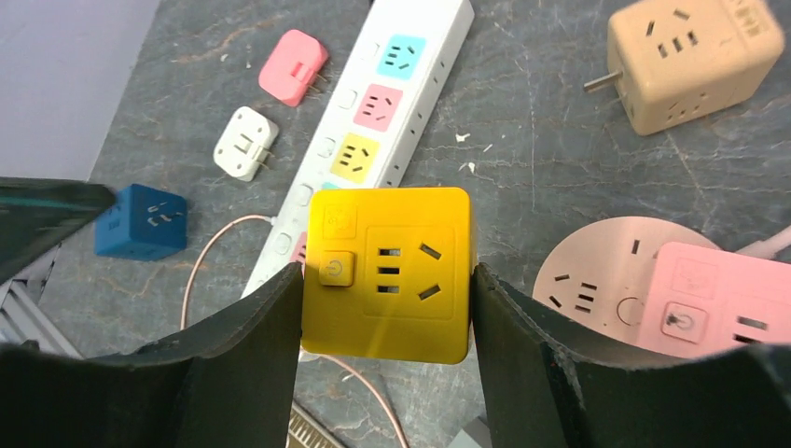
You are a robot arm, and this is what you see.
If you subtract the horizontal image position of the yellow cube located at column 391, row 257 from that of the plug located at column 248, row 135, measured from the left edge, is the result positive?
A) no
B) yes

A

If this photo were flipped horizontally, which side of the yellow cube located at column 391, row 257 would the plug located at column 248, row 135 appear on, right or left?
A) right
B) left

A

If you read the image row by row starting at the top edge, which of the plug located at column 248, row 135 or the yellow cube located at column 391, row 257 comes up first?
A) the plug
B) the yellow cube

A

